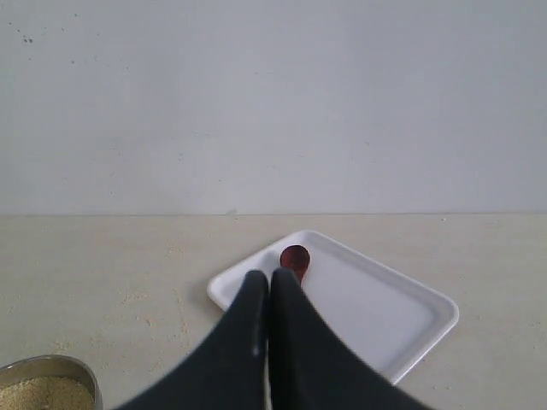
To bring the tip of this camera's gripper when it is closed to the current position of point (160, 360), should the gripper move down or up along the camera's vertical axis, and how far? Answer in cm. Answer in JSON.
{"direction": "down", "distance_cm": 15.7}

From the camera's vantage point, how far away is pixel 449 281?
528 millimetres

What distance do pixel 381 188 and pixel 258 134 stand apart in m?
0.213

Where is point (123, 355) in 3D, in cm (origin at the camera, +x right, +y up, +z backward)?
(-16.6, -18.8, -47.5)

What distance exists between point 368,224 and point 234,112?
274 mm

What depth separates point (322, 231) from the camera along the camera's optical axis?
2.172 feet

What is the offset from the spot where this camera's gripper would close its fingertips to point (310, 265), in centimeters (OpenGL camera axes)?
(5.4, -7.6, -46.3)

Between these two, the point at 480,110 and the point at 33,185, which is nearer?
the point at 480,110

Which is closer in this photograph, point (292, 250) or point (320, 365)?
point (320, 365)

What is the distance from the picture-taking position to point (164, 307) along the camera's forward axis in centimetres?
54.0

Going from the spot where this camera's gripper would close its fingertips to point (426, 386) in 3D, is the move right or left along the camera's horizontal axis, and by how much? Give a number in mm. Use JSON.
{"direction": "right", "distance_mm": 146}

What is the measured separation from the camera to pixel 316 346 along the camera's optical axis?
0.256ft

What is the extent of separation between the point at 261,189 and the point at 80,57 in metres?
0.344

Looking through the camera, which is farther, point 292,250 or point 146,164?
point 146,164

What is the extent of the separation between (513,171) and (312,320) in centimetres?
63.7

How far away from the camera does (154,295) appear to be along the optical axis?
0.565 meters

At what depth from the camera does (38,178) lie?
2.542 ft

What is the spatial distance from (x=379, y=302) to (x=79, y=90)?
21.62 inches

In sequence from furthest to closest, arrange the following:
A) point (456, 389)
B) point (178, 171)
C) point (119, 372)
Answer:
point (178, 171), point (119, 372), point (456, 389)

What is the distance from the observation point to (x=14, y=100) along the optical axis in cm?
70.3

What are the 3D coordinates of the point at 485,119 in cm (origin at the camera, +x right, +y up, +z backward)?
(29.8, 9.5, -59.1)

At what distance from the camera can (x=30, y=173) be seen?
2.530ft

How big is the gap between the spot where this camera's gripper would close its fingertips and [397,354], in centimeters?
36.9

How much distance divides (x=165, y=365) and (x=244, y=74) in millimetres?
398

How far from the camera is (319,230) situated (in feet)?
2.193

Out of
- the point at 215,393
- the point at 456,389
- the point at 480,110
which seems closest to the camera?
the point at 215,393

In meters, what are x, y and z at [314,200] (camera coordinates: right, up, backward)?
(0.072, -0.021, -0.701)
